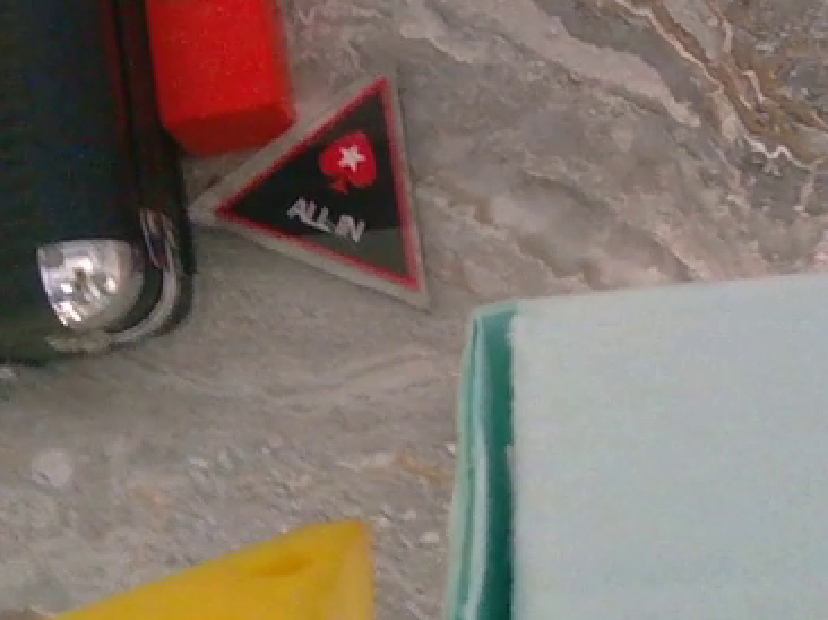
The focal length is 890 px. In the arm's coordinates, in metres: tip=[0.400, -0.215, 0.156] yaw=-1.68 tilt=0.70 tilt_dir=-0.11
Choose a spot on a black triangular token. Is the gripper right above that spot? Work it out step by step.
Black triangular token: at (329, 195)
Where the gripper would land: (476, 506)
Offset right in the picture ≈ -0.039 m
Offset up in the picture ≈ 0.079 m
Picture right, in the arm's axes = (cos(yaw), sin(yaw)) = (cos(-1.68), sin(-1.68)) = (-0.109, -0.994)
Picture up, in the arm's axes = (-sin(yaw), cos(yaw)) = (0.994, -0.109)
Move = offset right × picture right + offset up × picture up = -0.039 × (-0.109, -0.994) + 0.079 × (0.994, -0.109) = (0.083, 0.030) m
New position = tip + move = (0.400, -0.215) + (0.083, 0.030) = (0.483, -0.185) m
Distance to move = √(0.083² + 0.030²) = 0.088 m
Lined up (within 0.02 m)? 0.088 ≥ 0.02, so no
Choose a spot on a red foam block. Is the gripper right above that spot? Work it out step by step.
Red foam block: at (216, 19)
Where the gripper would land: (476, 506)
Offset right in the picture ≈ -0.065 m
Offset up in the picture ≈ 0.118 m
Picture right, in the arm's axes = (cos(yaw), sin(yaw)) = (cos(-1.68), sin(-1.68)) = (-0.109, -0.994)
Picture up, in the arm's axes = (-sin(yaw), cos(yaw)) = (0.994, -0.109)
Move = offset right × picture right + offset up × picture up = -0.065 × (-0.109, -0.994) + 0.118 × (0.994, -0.109) = (0.124, 0.052) m
New position = tip + move = (0.400, -0.215) + (0.124, 0.052) = (0.524, -0.163) m
Distance to move = √(0.124² + 0.052²) = 0.134 m
Lined up (within 0.02 m)? 0.134 ≥ 0.02, so no
